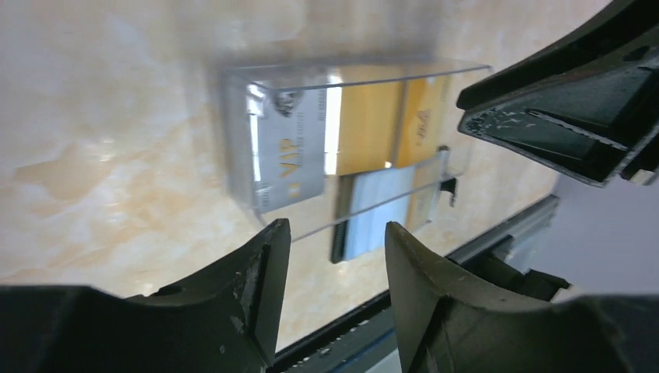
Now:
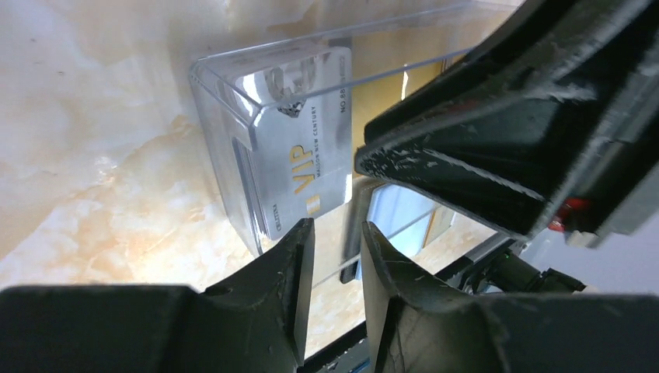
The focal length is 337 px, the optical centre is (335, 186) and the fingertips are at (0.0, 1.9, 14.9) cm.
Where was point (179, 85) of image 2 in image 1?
[209, 80]
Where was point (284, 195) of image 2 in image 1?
[273, 176]
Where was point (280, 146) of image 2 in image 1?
[273, 137]
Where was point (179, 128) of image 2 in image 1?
[206, 112]
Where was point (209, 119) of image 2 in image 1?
[230, 106]
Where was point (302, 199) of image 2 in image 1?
[286, 183]
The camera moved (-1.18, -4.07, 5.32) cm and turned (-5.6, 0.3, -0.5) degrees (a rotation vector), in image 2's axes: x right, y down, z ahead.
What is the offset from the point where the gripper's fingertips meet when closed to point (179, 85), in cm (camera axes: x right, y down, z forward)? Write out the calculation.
Same point in image 1: (209, 80)
Lens distortion: small
With the camera's turn undone = (209, 80) rotated by (5.6, -0.3, 0.5) degrees = (203, 41)
Disparity in y = 41 − 85 = -44 px
Pixels from centre = 41 − 186 = -145 px
Depth = (focal length × move down − pixels from centre × move ahead) / disparity = (337 × (-4.07) − (-145) × 5.32) / (-44) = (-1371.59 − (-771.4)) / (-44) = -600.19 / (-44) = 13.6 cm
Right of the camera = (x − centre x) × depth / focal length = (179 − 335) × 13.6 / 337 = -6.3 cm
Down from the camera = (y − centre y) × depth / focal length = (85 − 186) × 13.6 / 337 = -4.1 cm
From the fingertips = (right, down, depth) − fingertips = (-6.3, -4.1, 13.6) − (0.0, 1.9, 14.9) = (-6.3, -6.0, -1.3) cm
Between the fingers? no
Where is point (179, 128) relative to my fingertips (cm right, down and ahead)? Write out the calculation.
Same point in image 1: (206, 112)
Lens distortion: small
With the camera's turn undone = (206, 112) rotated by (5.6, -0.3, 0.5) degrees = (201, 75)
Disparity in y = 75 − 128 = -53 px
Pixels from centre = 75 − 186 = -111 px
Depth = (focal length × move down − pixels from centre × move ahead) / disparity = (337 × (-4.07) − (-111) × 5.32) / (-53) = (-1371.59 − (-590.52)) / (-53) = -781.07 / (-53) = 14.7 cm
Right of the camera = (x − centre x) × depth / focal length = (179 − 335) × 14.7 / 337 = -6.8 cm
Down from the camera = (y − centre y) × depth / focal length = (128 − 186) × 14.7 / 337 = -2.5 cm
From the fingertips = (right, down, depth) − fingertips = (-6.8, -2.5, 14.7) − (0.0, 1.9, 14.9) = (-6.8, -4.4, -0.2) cm
Between the fingers? no
